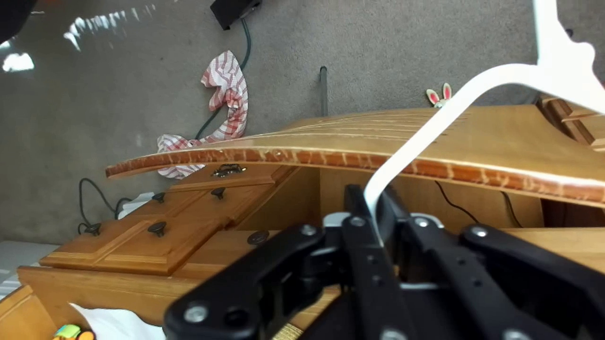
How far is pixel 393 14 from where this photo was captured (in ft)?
2.907

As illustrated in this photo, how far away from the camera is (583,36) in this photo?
0.753 meters

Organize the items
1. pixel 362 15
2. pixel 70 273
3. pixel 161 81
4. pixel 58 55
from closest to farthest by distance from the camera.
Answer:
pixel 70 273 → pixel 362 15 → pixel 161 81 → pixel 58 55

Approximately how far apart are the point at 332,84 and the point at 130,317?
0.779 metres

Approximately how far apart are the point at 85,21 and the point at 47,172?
98.4cm

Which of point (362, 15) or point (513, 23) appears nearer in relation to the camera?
point (513, 23)

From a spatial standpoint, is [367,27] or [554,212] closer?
[554,212]

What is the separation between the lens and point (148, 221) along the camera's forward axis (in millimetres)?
685

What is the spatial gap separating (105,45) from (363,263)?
1553 millimetres

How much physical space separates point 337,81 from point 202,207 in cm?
55.7

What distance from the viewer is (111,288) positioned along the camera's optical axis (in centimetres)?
50.1

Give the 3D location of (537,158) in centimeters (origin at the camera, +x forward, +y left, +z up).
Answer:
(18.3, -12.2, 0.7)

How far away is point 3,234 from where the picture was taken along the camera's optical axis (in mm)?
2483

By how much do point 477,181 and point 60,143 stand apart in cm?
203.8

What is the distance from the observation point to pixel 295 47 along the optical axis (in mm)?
1028

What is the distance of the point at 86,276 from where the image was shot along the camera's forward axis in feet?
1.738

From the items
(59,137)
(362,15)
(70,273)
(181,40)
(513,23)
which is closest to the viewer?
(70,273)

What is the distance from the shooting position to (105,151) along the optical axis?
63.10 inches

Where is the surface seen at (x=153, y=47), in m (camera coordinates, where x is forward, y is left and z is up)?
(1.245, 0.544, 0.443)

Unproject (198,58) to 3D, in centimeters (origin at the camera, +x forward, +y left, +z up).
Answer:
(118.2, 36.2, 38.6)

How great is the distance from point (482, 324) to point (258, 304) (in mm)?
54

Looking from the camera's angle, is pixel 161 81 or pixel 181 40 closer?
pixel 181 40

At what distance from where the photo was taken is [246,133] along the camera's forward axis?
48.40 inches
